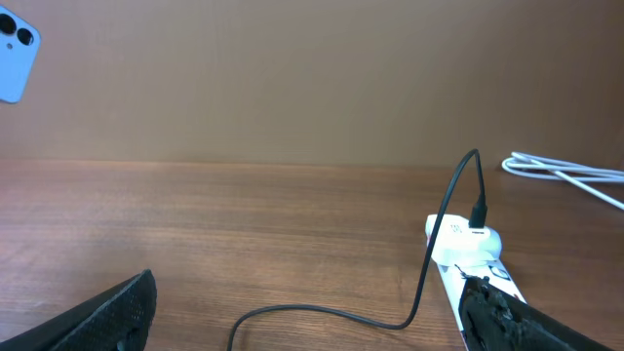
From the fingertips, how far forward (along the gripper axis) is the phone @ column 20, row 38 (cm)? About 19.6 cm, forward only.
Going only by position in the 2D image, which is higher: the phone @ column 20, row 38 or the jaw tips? The phone @ column 20, row 38 is higher in the 2D image.
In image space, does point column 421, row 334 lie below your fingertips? Yes.
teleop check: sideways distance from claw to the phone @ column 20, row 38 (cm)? That's 22.8 cm to the left.
